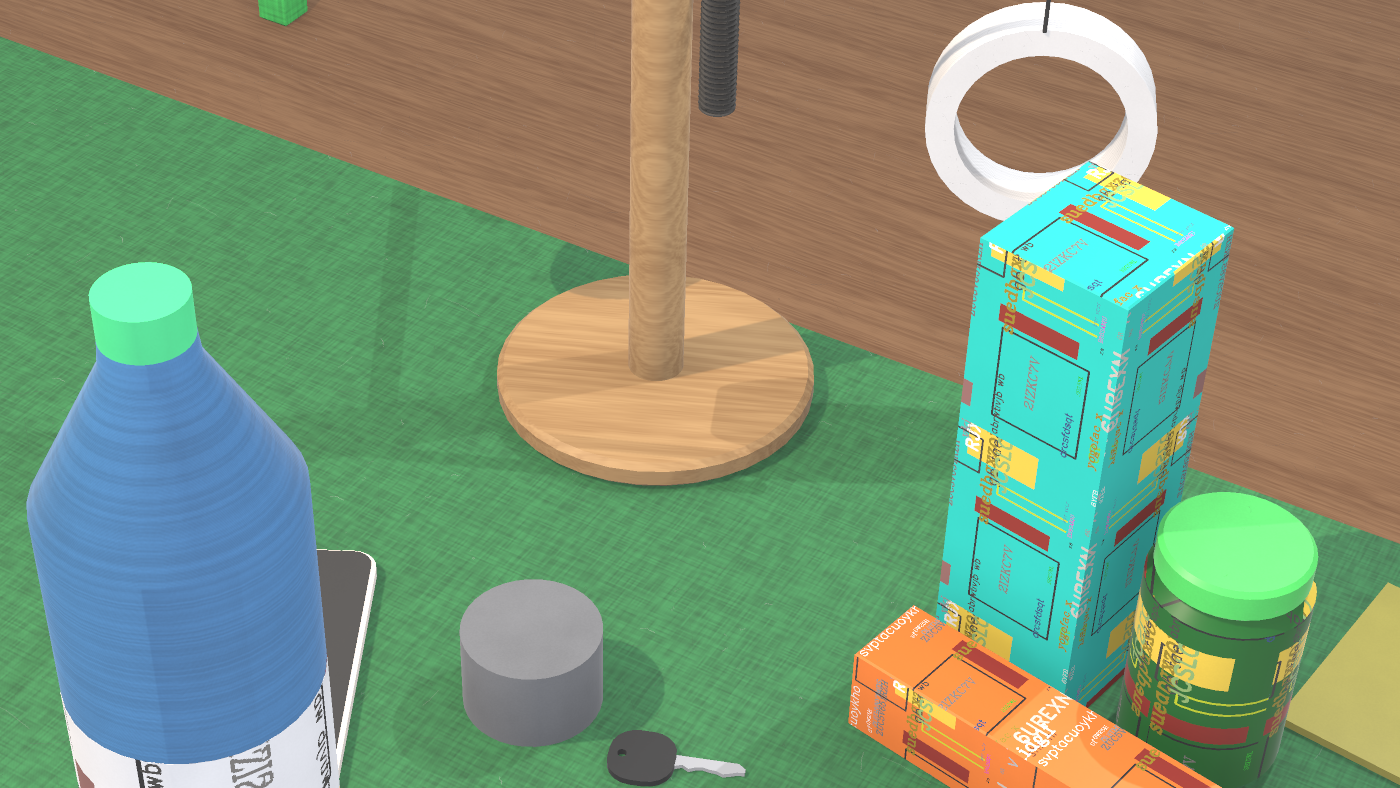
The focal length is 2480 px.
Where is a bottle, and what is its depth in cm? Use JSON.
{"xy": [179, 563], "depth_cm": 74.7}
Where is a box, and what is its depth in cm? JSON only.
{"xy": [1076, 420], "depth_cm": 93.2}
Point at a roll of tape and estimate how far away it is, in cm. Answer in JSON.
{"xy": [1029, 39], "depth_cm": 106.2}
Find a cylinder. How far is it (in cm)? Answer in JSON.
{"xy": [532, 662], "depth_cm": 99.8}
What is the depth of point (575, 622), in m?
1.017
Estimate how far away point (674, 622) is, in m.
1.074
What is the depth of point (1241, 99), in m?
2.656
